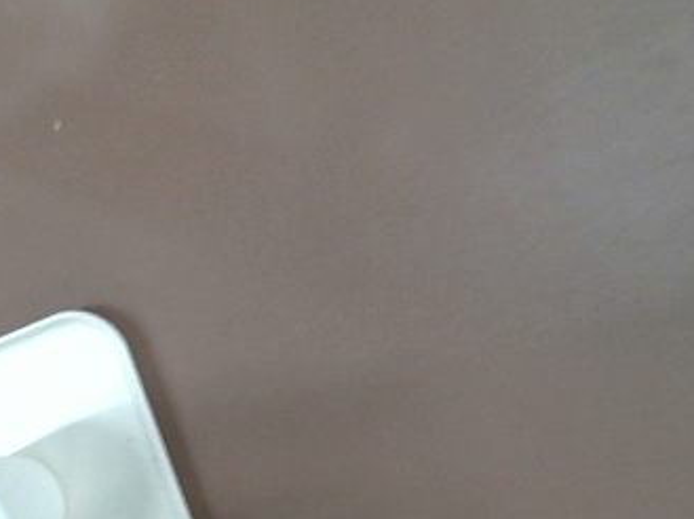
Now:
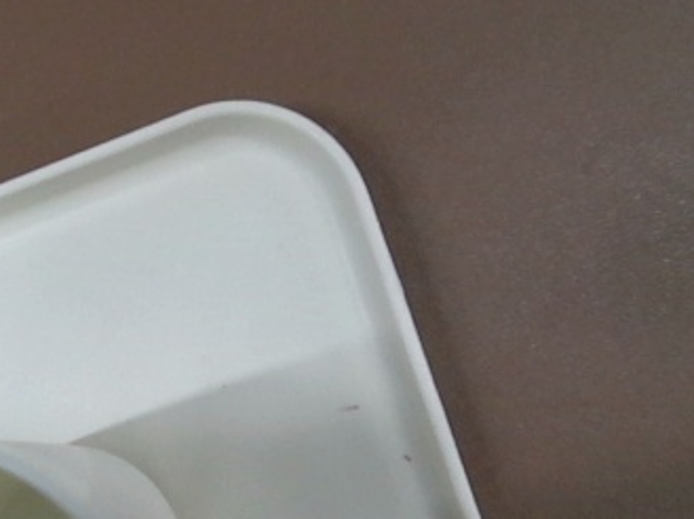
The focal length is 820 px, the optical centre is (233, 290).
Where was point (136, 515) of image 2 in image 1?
[32, 492]
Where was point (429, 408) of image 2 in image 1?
[156, 442]
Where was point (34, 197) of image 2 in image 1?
out of view
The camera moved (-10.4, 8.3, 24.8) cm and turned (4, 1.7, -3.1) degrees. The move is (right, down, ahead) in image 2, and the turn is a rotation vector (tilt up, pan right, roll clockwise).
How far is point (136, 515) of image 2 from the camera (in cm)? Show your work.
Match in image 1: (32, 492)
Lens distortion: small
With the camera's turn undone = (32, 492) rotated by (-4, -1.7, 3.1) degrees = (-11, 544)
Parallax in x = -11 − 136 = -147 px
Pixels from centre = -11 − 233 = -244 px
Depth = (focal length × move right − pixels from centre × move ahead) / parallax = (820 × (-10.4) − (-244) × 24.8) / (-147) = (-8528 − (-6051.2)) / (-147) = -2476.8 / (-147) = 16.8 cm
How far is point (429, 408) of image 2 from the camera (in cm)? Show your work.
Match in image 1: (156, 442)
Lens distortion: small
With the camera's turn undone = (156, 442) rotated by (-4, -1.7, 3.1) degrees = (120, 498)
Parallax in x = 120 − 429 = -309 px
Pixels from centre = 120 − 233 = -113 px
Depth = (focal length × move right − pixels from centre × move ahead) / parallax = (820 × (-10.4) − (-113) × 24.8) / (-309) = (-8528 − (-2802.4)) / (-309) = -5725.6 / (-309) = 18.5 cm
